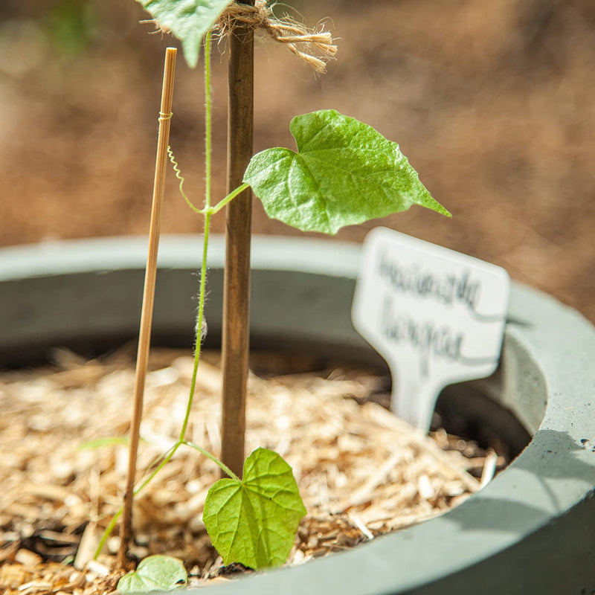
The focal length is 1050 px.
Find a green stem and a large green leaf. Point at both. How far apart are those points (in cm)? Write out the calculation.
Green stem: at (206, 233), depth ~ 33.6 cm
Large green leaf: at (335, 175), depth ~ 32.2 cm
Difference across the image ~ 4.4 cm
Depth difference = 33.6 - 32.2 = 1.4 cm
Distance = sqrt(difference across the image**2 + depth difference**2) = sqrt(4.4**2 + 1.4**2) = 4.6 cm
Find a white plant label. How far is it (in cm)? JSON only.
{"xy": [429, 317], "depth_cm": 46.3}
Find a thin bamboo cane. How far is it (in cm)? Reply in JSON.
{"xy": [147, 297], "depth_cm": 36.2}
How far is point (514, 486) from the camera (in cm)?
33.1
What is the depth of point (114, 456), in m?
0.47
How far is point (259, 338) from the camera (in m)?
0.54
